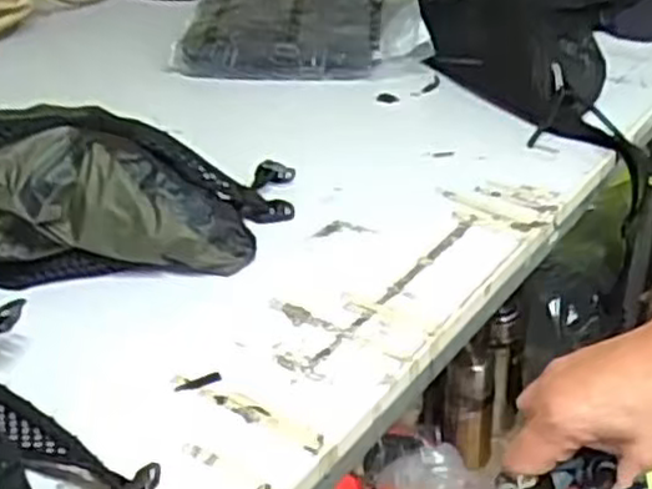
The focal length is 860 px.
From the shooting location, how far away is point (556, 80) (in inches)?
32.58

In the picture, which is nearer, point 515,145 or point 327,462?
point 327,462

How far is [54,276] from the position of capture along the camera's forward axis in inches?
26.27

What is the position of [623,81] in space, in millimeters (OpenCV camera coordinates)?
(316, -170, 930)

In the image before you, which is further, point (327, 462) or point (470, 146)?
point (470, 146)

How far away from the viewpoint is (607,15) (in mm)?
1091

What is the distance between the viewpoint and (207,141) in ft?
3.38

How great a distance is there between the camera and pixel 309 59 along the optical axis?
955 millimetres

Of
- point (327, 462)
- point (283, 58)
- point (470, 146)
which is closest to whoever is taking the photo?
point (327, 462)

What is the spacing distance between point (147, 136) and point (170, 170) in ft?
0.13

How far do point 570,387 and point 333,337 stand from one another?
207 millimetres

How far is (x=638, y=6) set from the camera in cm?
109.0

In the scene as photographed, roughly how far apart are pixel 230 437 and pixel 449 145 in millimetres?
404

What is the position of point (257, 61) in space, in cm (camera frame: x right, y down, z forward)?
(-7.5, -19.8, 97.1)

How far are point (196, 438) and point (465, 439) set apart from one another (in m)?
0.69

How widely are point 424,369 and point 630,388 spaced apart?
201mm

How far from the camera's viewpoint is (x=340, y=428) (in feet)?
1.76

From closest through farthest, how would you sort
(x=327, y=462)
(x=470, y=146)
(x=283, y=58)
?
(x=327, y=462) → (x=470, y=146) → (x=283, y=58)

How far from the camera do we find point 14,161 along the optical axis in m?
0.64

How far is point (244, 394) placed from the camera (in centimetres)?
56.2

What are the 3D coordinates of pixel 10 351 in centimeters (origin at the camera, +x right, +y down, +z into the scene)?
(-22.5, 7.7, 61.2)

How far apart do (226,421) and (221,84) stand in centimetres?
53.6
